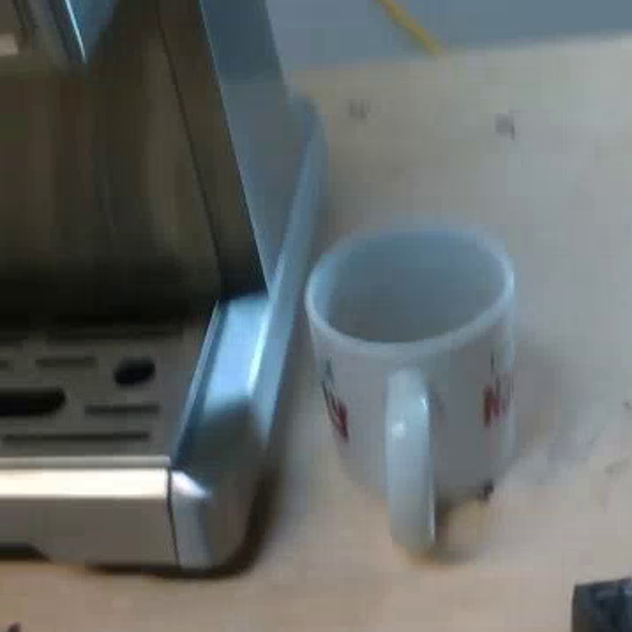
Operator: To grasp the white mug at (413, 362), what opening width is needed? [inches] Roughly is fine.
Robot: About 3 in
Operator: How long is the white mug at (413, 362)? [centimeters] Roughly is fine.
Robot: About 13 cm
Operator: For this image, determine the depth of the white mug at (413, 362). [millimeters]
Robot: About 400 mm
